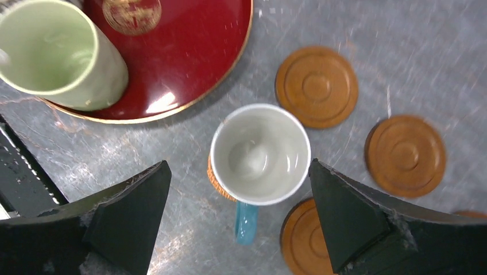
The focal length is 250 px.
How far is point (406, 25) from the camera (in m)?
0.352
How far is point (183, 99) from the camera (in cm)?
30.5
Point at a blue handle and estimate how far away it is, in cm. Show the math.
Position in the image: (246, 223)
Edges: (235, 222), (257, 224)
Size in the image = √((257 − 235)² + (224 − 222)²) = 22 px
True size ≈ 1.9 cm
Distance = focal length × true size ÷ size in the image = 250 × 1.9 ÷ 22 = 21.6 cm
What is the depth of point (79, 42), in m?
0.279
